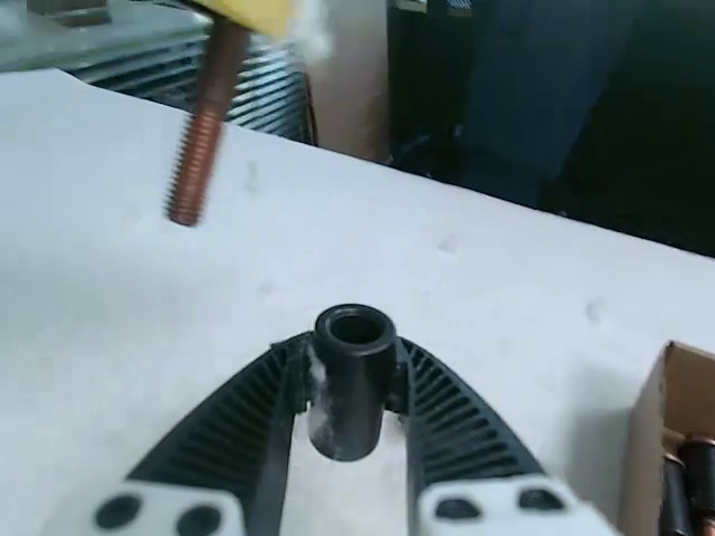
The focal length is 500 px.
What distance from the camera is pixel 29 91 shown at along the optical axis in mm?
604

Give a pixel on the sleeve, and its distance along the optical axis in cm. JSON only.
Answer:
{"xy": [352, 385], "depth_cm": 11.7}

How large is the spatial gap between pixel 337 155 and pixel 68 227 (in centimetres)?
25.2

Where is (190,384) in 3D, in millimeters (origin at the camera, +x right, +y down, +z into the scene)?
(-94, 61, 268)

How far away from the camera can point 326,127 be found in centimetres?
125.1

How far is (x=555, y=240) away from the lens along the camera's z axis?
412 millimetres

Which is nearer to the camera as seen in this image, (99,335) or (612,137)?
(99,335)

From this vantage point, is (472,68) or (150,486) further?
(472,68)

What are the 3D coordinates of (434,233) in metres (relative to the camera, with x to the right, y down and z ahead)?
(0.054, -0.028, 0.407)

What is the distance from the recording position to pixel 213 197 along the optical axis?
0.431 meters

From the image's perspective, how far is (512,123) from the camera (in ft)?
1.565

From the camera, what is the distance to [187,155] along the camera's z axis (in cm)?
11.6

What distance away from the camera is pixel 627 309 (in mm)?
345

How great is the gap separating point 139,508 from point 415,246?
32.9cm

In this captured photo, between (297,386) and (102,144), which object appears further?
(102,144)

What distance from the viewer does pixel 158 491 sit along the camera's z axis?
0.251 feet

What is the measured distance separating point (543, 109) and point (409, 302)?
245 millimetres

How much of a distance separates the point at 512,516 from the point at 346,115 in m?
1.307
